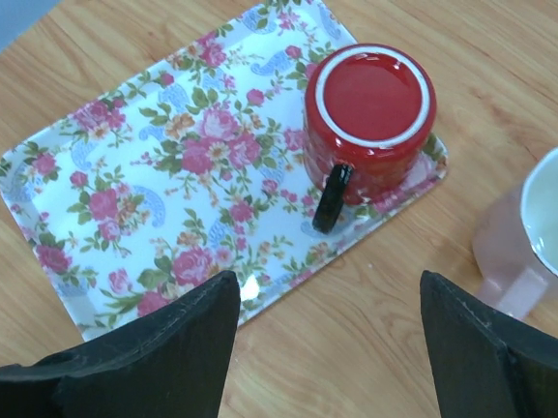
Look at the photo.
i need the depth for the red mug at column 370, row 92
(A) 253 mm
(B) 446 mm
(A)
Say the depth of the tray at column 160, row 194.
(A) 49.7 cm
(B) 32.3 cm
(B)
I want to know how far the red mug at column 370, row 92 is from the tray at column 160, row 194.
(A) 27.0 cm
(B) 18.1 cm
(B)
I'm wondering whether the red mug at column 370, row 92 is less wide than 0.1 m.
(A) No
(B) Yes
(B)
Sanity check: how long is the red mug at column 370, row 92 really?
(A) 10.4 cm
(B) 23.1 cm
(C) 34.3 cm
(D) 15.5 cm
(A)
